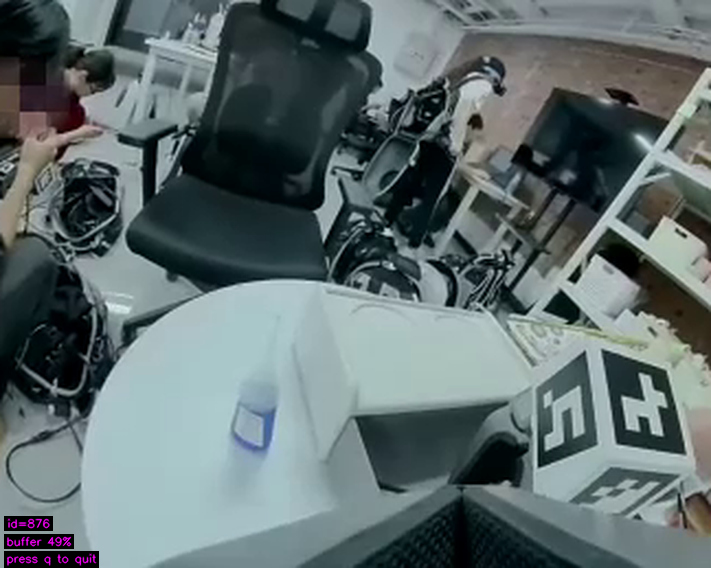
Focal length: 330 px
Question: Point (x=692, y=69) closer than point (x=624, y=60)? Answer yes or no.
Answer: Yes.

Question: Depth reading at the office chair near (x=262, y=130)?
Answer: 1.04 meters.

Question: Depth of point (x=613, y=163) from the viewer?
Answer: 1.54 meters.

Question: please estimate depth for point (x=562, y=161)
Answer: 1.91 meters.

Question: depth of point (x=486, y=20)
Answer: 3.76 meters.

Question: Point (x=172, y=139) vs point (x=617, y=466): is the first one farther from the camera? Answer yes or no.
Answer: Yes.

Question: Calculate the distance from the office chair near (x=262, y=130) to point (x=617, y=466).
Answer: 1.17 meters.

